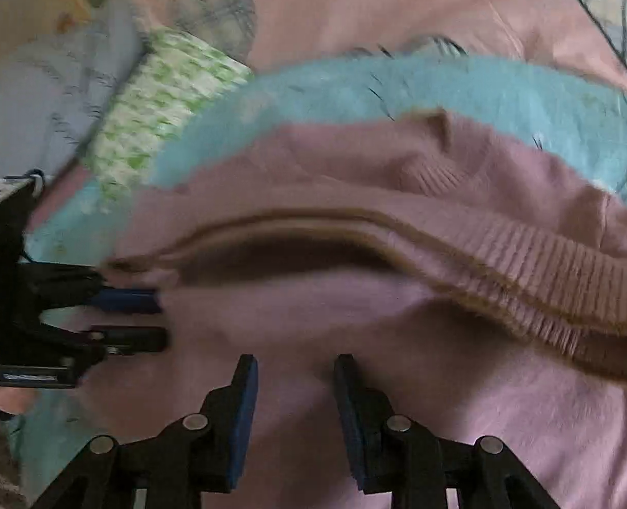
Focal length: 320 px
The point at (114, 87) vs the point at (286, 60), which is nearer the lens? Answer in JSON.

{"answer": "point at (286, 60)"}

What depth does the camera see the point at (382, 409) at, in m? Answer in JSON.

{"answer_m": 0.080}

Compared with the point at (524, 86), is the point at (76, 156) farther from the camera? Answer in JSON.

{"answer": true}

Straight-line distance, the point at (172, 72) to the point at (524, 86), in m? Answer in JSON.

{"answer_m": 0.534}

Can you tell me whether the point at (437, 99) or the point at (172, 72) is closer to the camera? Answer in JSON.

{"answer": "point at (437, 99)"}

